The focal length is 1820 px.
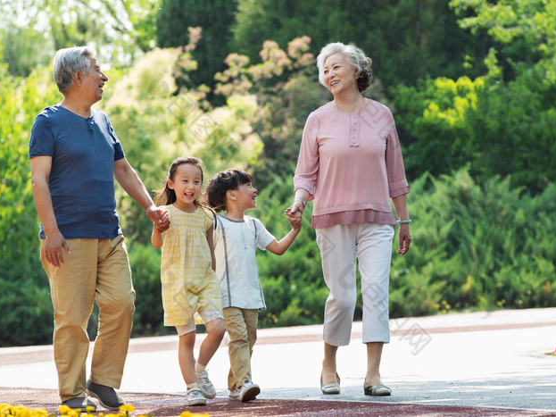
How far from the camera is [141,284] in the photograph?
26076 millimetres

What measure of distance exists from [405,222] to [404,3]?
132ft

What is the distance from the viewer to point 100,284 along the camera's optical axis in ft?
32.9

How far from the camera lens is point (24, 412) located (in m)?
7.25

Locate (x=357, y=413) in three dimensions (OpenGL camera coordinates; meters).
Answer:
(0.38, -0.98, -8.69)

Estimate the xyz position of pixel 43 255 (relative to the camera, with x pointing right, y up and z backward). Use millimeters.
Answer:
(-1248, -252, -9697)

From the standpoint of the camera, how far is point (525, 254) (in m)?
30.5

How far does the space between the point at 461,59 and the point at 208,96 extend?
773 centimetres

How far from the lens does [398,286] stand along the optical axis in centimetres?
2860

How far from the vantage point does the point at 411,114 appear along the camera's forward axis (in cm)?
5045

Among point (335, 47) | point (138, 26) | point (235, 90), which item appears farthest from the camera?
point (138, 26)

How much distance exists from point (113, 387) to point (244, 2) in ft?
141

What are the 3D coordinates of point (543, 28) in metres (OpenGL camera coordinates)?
(6.24, 4.24, -42.84)

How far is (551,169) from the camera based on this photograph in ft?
143

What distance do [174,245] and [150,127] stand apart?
20216mm

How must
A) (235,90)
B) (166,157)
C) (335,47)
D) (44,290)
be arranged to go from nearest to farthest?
(335,47) < (44,290) < (166,157) < (235,90)

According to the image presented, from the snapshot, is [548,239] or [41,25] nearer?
[548,239]

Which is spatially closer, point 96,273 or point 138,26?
point 96,273

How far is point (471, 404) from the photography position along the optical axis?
9102mm

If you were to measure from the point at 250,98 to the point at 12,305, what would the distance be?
39.4 feet

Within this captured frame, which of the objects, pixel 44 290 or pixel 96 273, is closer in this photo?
pixel 96 273

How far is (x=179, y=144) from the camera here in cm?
3143

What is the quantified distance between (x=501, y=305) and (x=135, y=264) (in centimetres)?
640
